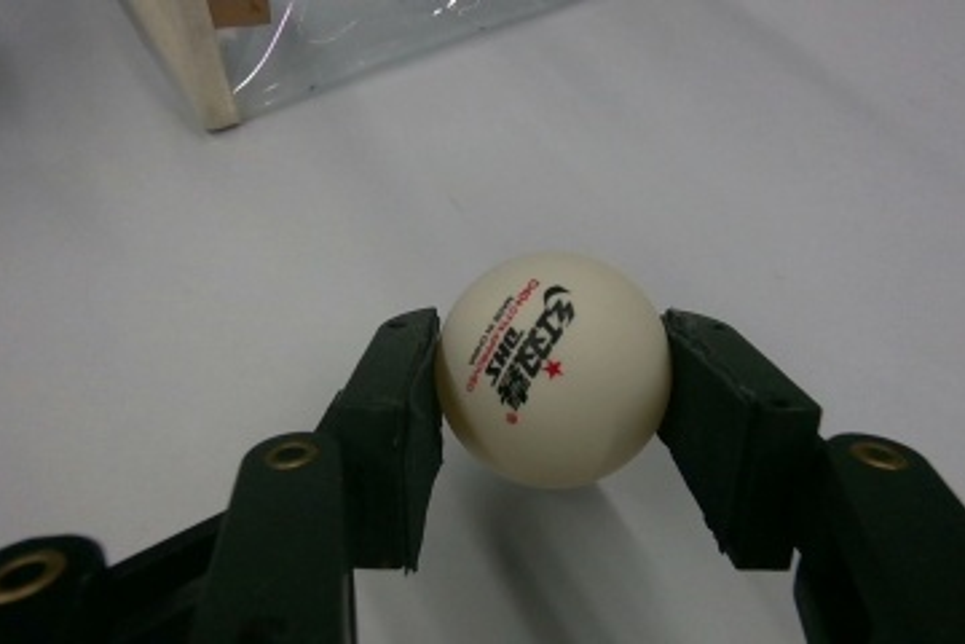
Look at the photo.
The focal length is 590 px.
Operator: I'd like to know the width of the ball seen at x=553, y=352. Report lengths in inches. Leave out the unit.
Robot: 1.2
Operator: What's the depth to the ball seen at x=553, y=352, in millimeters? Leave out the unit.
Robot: 69
